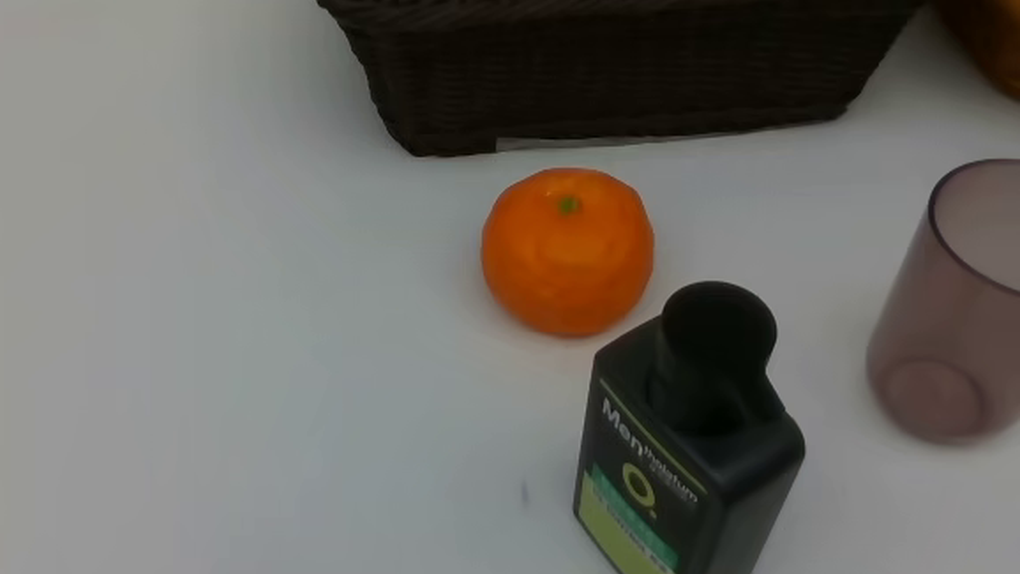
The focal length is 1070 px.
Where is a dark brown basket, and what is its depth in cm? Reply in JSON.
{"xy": [487, 41], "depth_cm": 47.2}
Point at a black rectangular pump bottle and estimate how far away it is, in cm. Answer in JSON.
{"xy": [692, 447], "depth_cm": 31.5}
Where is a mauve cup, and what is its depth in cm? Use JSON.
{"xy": [943, 355], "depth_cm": 39.1}
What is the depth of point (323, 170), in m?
0.528
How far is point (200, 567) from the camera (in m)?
0.400
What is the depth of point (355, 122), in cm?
55.0
